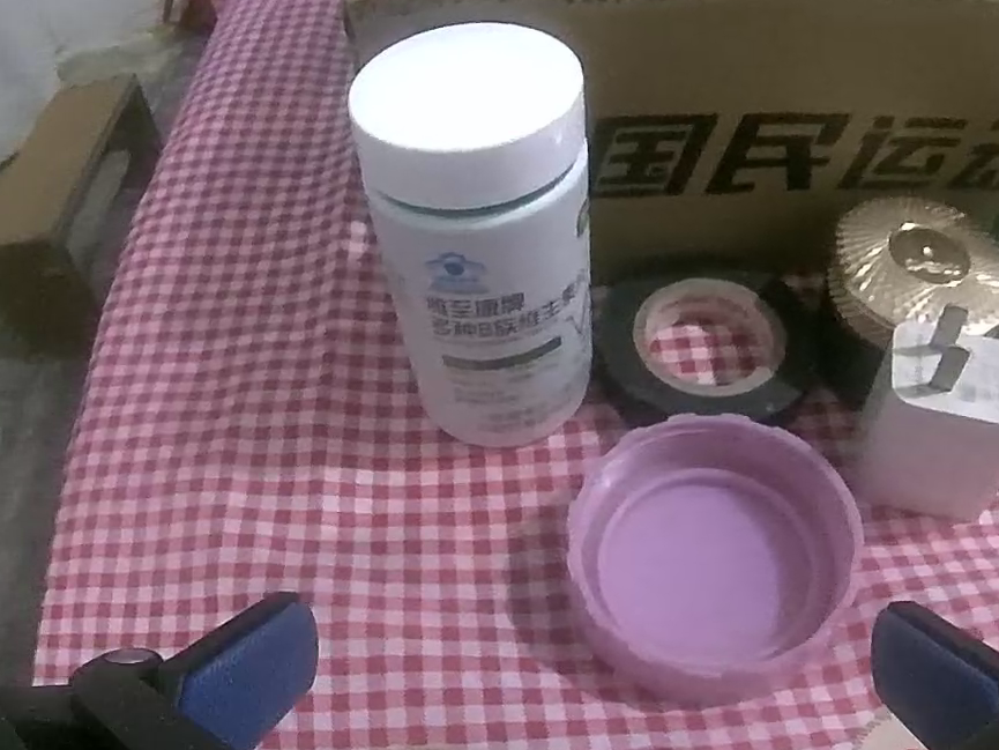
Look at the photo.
1. The white-lidded jar width in cm?
4.6 cm.
2. Need depth of the cardboard box at [812, 2] from the camera. I need it in cm.
19.0 cm.
